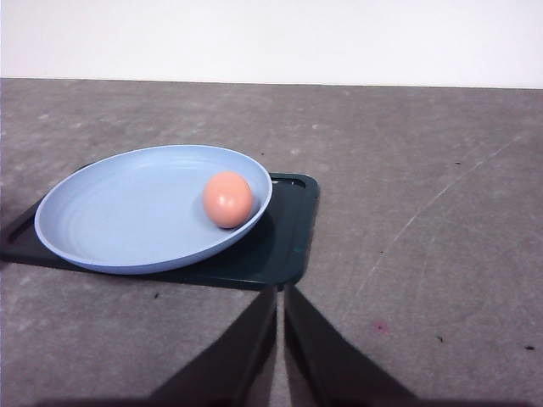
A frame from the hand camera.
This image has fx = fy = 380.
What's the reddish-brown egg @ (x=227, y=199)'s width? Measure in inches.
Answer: 1.7 inches.
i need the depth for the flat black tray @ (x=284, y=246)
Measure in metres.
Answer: 0.322 metres.
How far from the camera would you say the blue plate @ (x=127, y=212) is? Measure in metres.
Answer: 0.364 metres.
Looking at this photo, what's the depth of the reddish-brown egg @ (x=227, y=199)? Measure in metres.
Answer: 0.316 metres.
